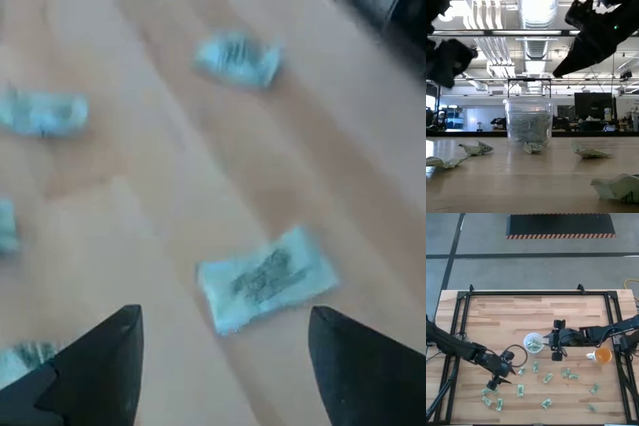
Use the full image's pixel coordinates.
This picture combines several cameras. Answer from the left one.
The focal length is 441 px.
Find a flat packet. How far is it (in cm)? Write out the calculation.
Position in the image: (268, 277)
Endpoints: (206, 301), (325, 256)
Span in pixels = √((325 − 206)² + (301 − 256)²) = 127 px
Real span ≈ 5.9 cm
Distance from the camera = focal length × real span / span in pixels = 441 × 5.9 / 127 = 20.5 cm
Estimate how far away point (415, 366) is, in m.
0.073
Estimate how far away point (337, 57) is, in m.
0.271
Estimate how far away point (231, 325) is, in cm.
19.0
